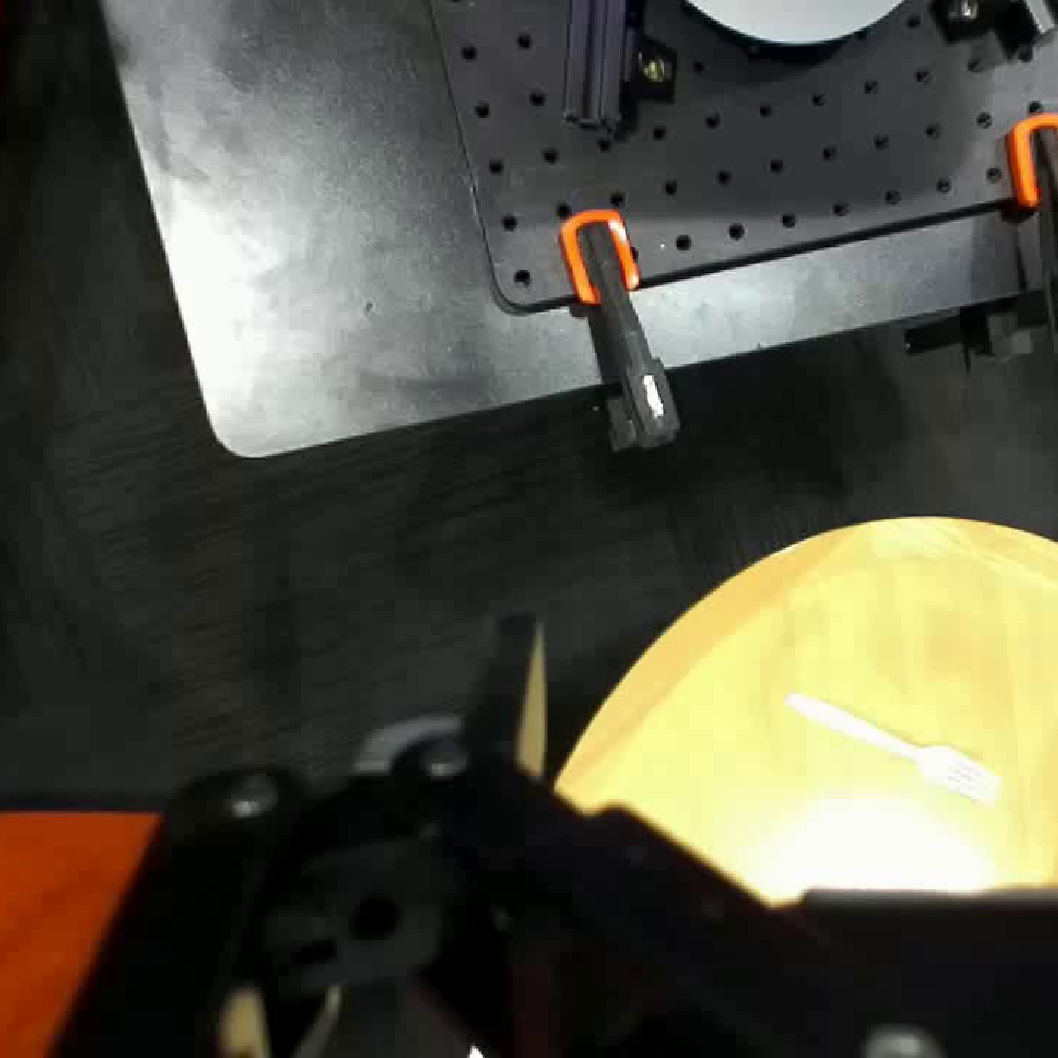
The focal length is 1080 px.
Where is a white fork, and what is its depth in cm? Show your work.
Pixel: (948, 769)
Endpoints: (800, 693), (1000, 793)
Span in the image = √((1000 - 800)² + (793 - 693)²) = 224 px
Real span ≈ 16.4 cm
Depth = focal length × real span / span in the image = 1080 × 16.4 / 224 = 79.1 cm
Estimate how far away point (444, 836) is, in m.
0.105
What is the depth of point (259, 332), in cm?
47.7
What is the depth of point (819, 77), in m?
0.487
